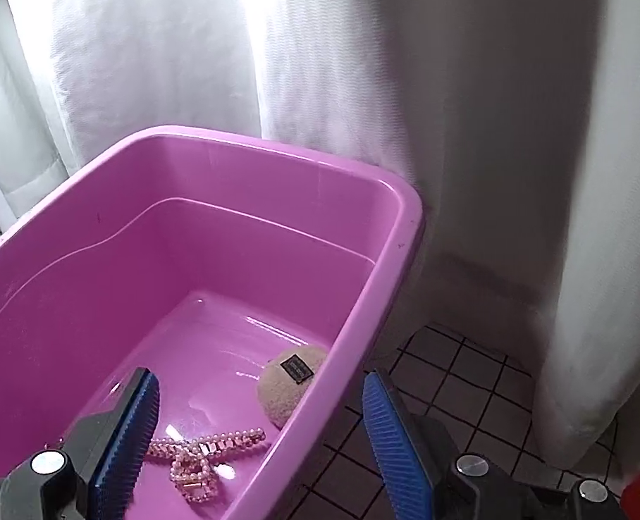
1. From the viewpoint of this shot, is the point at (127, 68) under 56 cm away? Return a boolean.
True
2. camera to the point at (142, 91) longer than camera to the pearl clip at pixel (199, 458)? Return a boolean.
True
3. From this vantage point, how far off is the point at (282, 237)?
Roughly 34.0 cm.
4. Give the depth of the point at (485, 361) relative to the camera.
Roughly 38.5 cm.
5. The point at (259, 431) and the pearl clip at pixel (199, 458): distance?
Roughly 5.2 cm.
